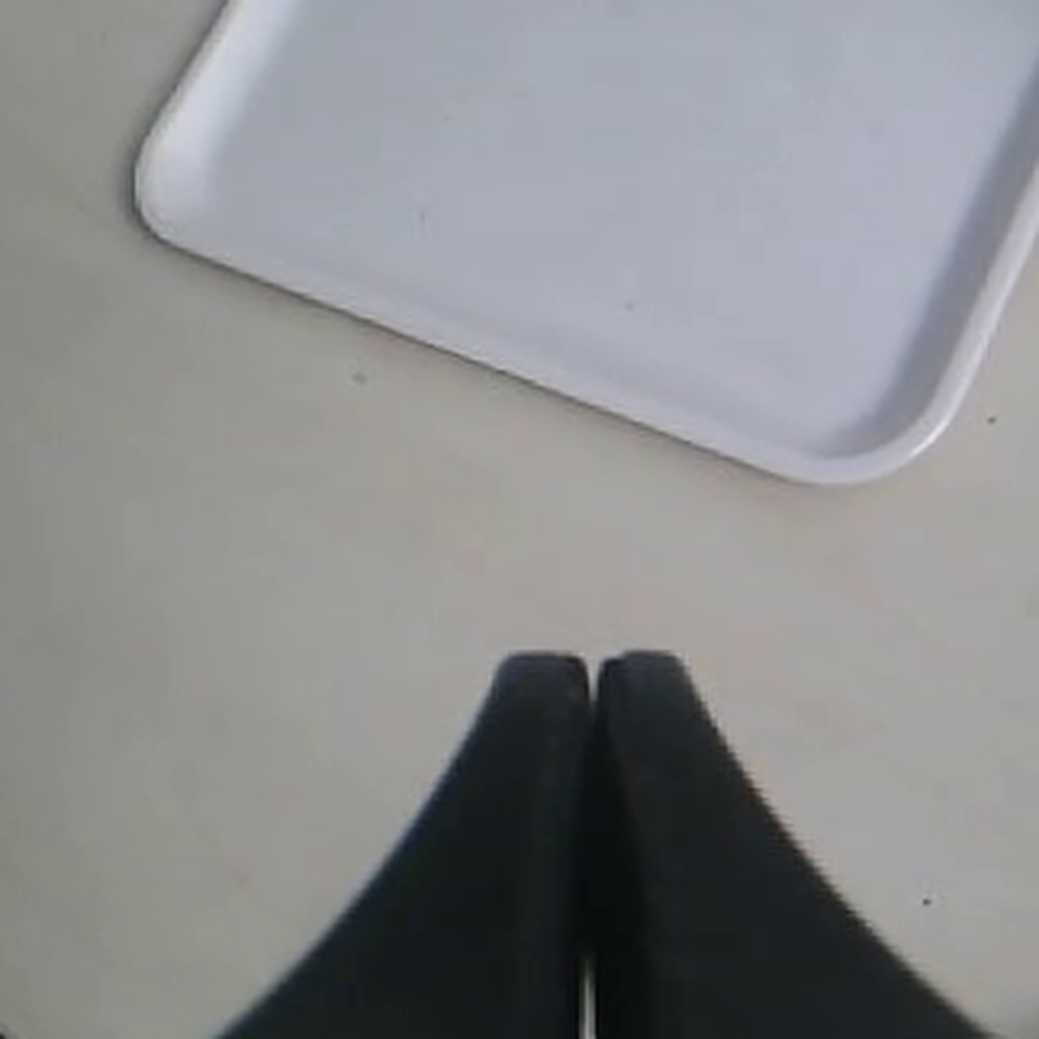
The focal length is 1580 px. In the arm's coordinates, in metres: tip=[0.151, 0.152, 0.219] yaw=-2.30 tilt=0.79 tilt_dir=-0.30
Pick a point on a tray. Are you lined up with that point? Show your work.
Tray: pixel (648, 78)
Spot straight below the gripper: (1008, 867)
Gap right in the picture ≈ -0.083 m
Gap up in the picture ≈ 0.207 m
Picture right, in the arm's axes = (cos(yaw), sin(yaw)) = (cos(-2.30), sin(-2.30)) = (-0.666, -0.746)
Picture up, in the arm's axes = (-sin(yaw), cos(yaw)) = (0.746, -0.666)
Move = gap right × picture right + gap up × picture up = -0.083 × (-0.666, -0.746) + 0.207 × (0.746, -0.666) = (0.210, -0.076) m
Goal = tip + move = (0.151, 0.152) + (0.210, -0.076) = (0.361, 0.076) m
Distance to move = √(0.210² + (-0.076)²) = 0.223 m
Lined up (within 0.02 m)? 0.223 ≥ 0.02, so no
